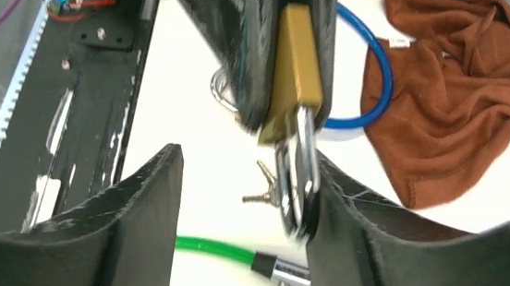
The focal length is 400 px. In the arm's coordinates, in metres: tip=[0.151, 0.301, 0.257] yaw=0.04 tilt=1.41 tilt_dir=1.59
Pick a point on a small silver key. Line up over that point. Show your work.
Small silver key: at (249, 198)
Where the gripper would land: (239, 150)
Gap right in the picture ~ 0.038 m
Gap up in the picture ~ 0.056 m (as if seen from straight overhead; perspective puts the point's pixel below the landing spot)
Picture right, in the arm's axes = (cos(yaw), sin(yaw)) = (cos(0.04), sin(0.04)) = (0.999, 0.040)
Picture up, in the arm's axes = (-sin(yaw), cos(yaw)) = (-0.040, 0.999)
Move = gap right * picture right + gap up * picture up = 0.038 * (0.999, 0.040) + 0.056 * (-0.040, 0.999) = (0.036, 0.057) m
Goal = tip + move = (0.151, 0.301) + (0.036, 0.057) = (0.187, 0.358) m
Length of the move = sqrt(0.036**2 + 0.057**2) = 0.067 m
Already lined up (within 0.02 m)? 0.067 >= 0.02, so no
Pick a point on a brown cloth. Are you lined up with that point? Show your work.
Brown cloth: at (491, 81)
Where the gripper would land: (239, 150)
Gap right in the picture ~ 0.329 m
Gap up in the picture ~ 0.204 m
Picture right, in the arm's axes = (cos(yaw), sin(yaw)) = (cos(0.04), sin(0.04)) = (0.999, 0.040)
Picture up, in the arm's axes = (-sin(yaw), cos(yaw)) = (-0.040, 0.999)
Move = gap right * picture right + gap up * picture up = 0.329 * (0.999, 0.040) + 0.204 * (-0.040, 0.999) = (0.321, 0.217) m
Goal = tip + move = (0.151, 0.301) + (0.321, 0.217) = (0.472, 0.518) m
Length of the move = sqrt(0.321**2 + 0.217**2) = 0.387 m
Lined up (within 0.02 m)? 0.387 >= 0.02, so no
